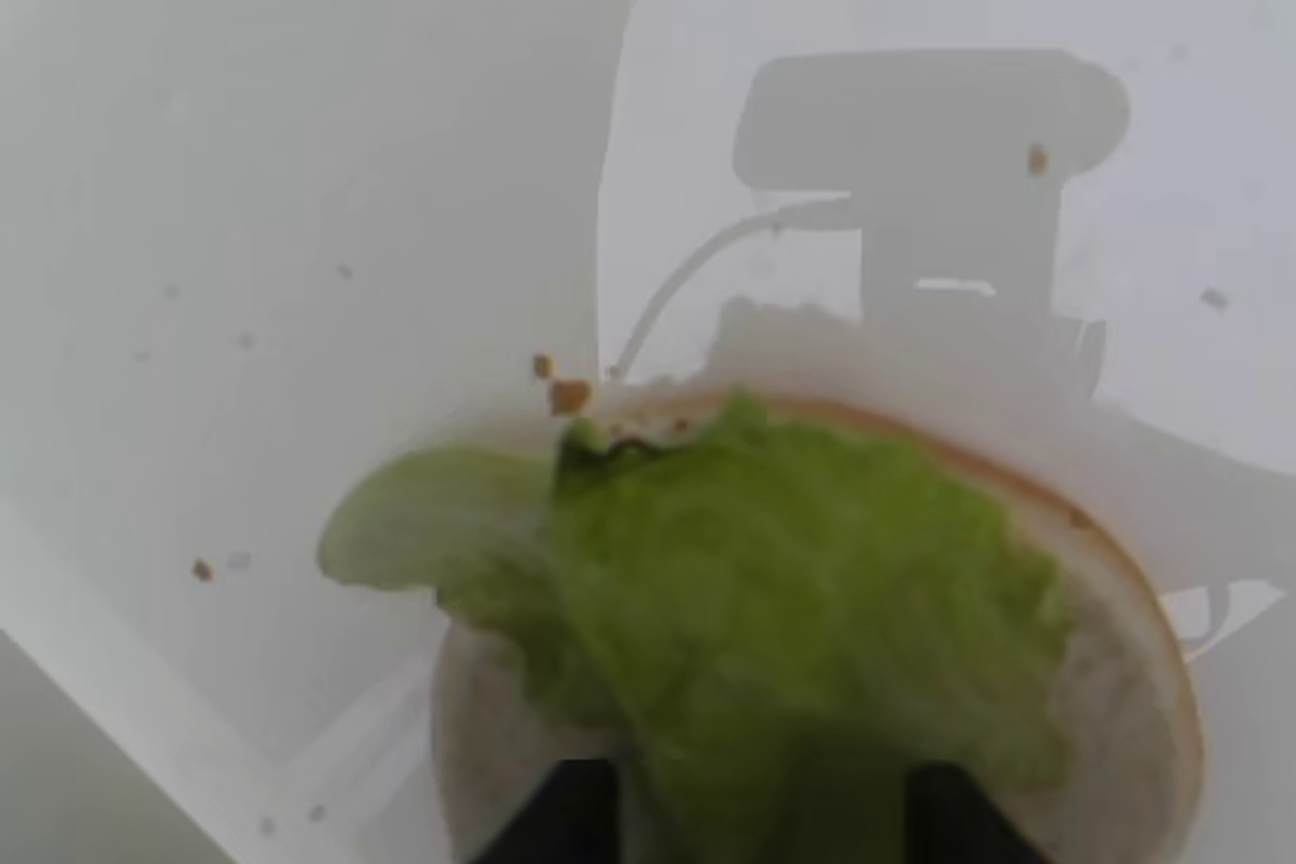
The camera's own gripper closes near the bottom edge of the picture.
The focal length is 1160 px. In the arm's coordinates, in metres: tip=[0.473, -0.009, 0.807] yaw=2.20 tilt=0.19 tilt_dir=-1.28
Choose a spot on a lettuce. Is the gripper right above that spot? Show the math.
Lettuce: at (786, 615)
Going straight down, the gripper lands at: (764, 854)
Error right in the picture ≈ 0.003 m
Error up in the picture ≈ 0.028 m
Picture right, in the arm's axes = (cos(yaw), sin(yaw)) = (cos(2.20), sin(2.20)) = (-0.589, 0.808)
Picture up, in the arm's axes = (-sin(yaw), cos(yaw)) = (-0.808, -0.589)
Move = error right × picture right + error up × picture up = 0.003 × (-0.589, 0.808) + 0.028 × (-0.808, -0.589) = (-0.024, -0.014) m
Goal = tip + move = (0.473, -0.009) + (-0.024, -0.014) = (0.449, -0.023) m
Length of the move = √((-0.024)² + (-0.014)²) = 0.028 m
Lined up (within 0.02 m)? 0.028 ≥ 0.02, so no
